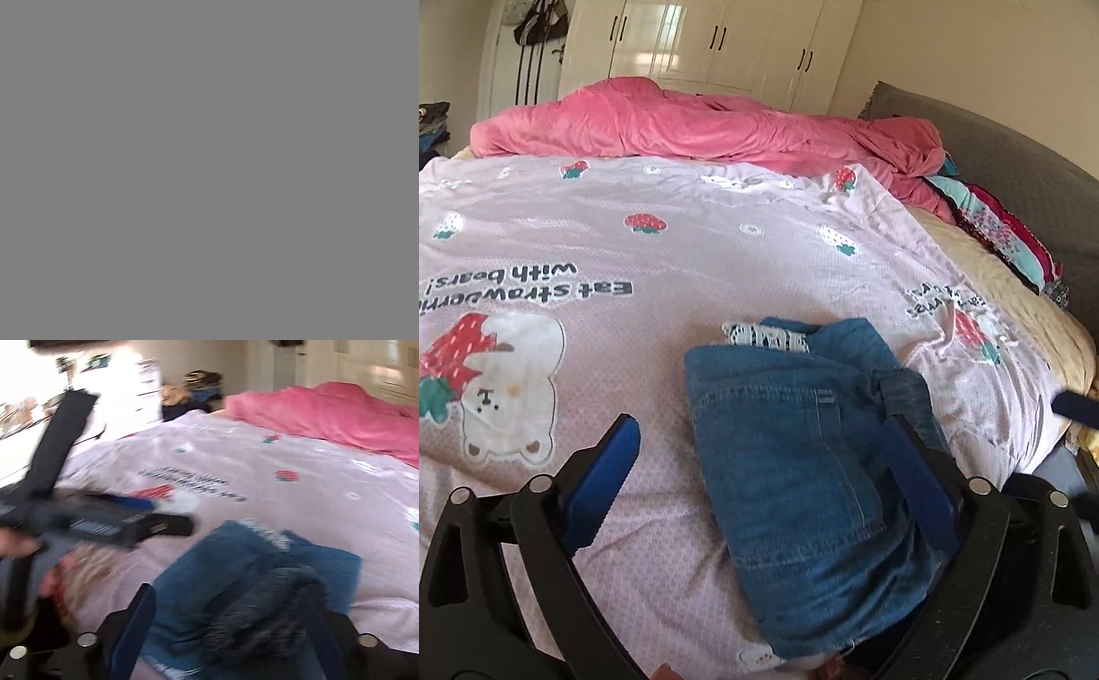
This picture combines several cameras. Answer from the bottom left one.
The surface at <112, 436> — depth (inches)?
Approximately 59.8 inches.
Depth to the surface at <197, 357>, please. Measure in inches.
95.1 inches or so.
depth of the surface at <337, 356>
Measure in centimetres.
That's 208.4 centimetres.
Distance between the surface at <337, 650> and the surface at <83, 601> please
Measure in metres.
Best guess: 0.308 metres.
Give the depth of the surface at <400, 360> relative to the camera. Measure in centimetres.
Around 168.9 centimetres.
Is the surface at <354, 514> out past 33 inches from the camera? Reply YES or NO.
NO
